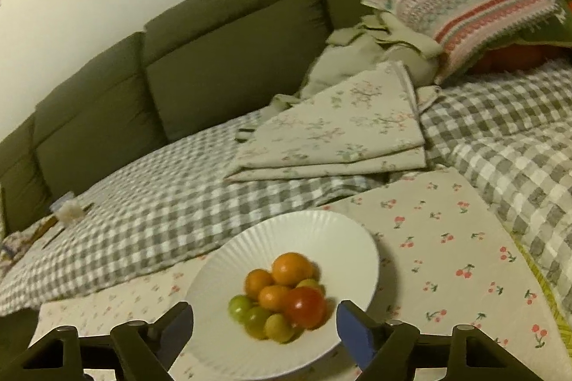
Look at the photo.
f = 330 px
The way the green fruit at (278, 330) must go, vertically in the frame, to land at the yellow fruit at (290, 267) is up.
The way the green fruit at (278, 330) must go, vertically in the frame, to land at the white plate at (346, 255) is up.
